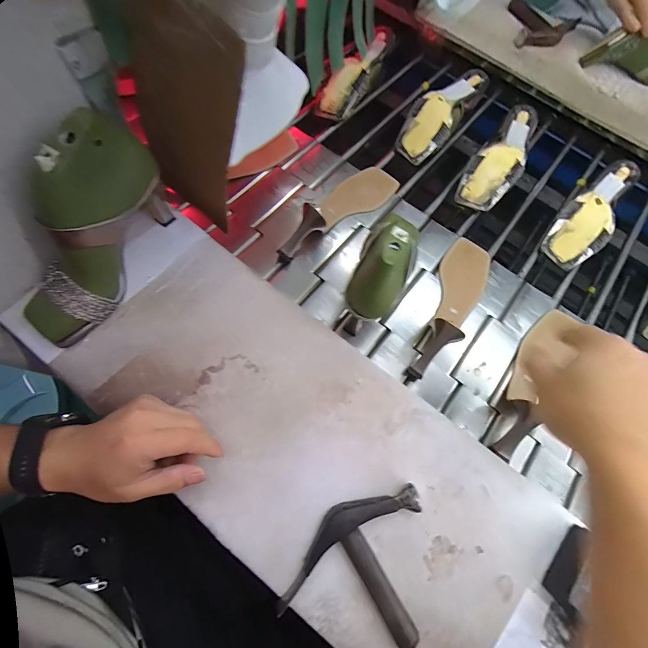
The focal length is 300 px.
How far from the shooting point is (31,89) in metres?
0.326

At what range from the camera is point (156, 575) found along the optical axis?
1.364ft

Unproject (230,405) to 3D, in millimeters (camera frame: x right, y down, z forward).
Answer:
(-109, 95, 354)

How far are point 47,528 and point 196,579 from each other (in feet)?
0.668

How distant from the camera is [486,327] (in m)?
0.478

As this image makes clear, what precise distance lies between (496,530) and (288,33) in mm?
673

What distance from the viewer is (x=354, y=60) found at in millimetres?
551

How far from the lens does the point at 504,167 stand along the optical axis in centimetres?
51.4

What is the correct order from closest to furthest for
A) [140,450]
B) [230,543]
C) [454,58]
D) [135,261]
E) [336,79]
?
[140,450]
[230,543]
[135,261]
[336,79]
[454,58]

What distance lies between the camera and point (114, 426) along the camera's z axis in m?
0.273

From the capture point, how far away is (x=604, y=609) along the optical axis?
6.58 inches

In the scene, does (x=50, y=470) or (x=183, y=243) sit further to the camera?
(x=183, y=243)

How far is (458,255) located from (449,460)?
321 millimetres

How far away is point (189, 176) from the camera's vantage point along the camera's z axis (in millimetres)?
362

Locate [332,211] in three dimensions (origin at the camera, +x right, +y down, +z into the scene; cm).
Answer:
(1.4, -19.0, 51.6)

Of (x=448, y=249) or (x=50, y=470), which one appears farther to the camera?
(x=448, y=249)

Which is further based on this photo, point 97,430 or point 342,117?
point 342,117

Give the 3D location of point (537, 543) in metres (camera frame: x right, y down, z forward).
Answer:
(0.230, 0.237, 0.329)

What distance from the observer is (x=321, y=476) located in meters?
0.341

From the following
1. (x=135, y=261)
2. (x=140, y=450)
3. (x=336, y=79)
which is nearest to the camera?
(x=140, y=450)

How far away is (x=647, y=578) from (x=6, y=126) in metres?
0.707

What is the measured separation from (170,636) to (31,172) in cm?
55.2

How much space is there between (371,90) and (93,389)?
70.9 centimetres
